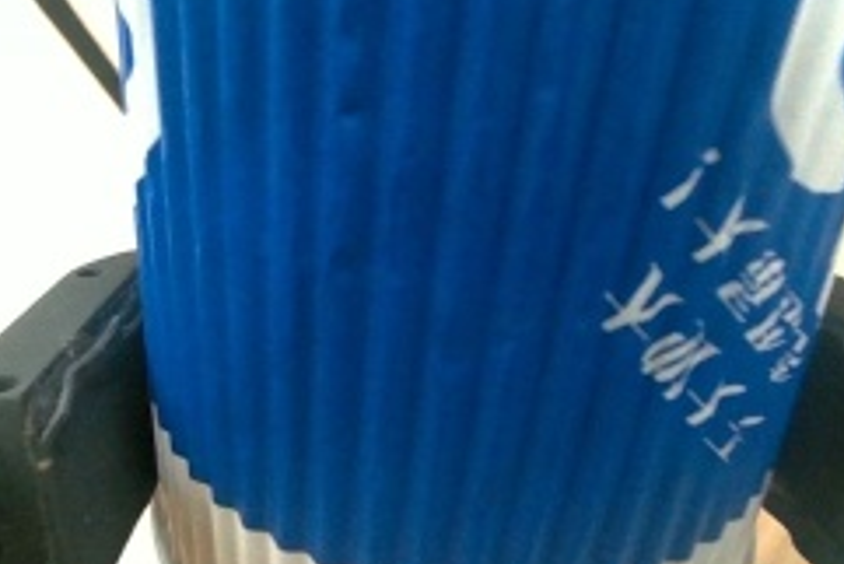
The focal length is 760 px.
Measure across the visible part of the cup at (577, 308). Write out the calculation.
Actual size ≈ 6.3 cm
Opposite edges: (145, 308), (824, 308)
Size in the image = 824 − 145 = 679 px
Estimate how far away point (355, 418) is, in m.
0.064
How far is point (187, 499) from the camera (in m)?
0.079
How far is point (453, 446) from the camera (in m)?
0.063
